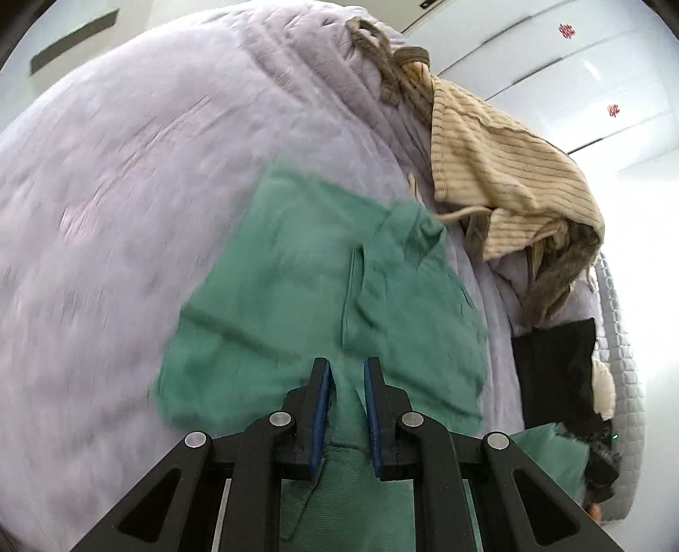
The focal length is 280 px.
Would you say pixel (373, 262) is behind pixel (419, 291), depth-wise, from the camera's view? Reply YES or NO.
NO
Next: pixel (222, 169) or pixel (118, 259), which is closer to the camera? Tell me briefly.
Going with pixel (118, 259).
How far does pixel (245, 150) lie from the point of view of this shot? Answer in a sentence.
I'd say 305 millimeters.
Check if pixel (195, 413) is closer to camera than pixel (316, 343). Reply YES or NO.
YES
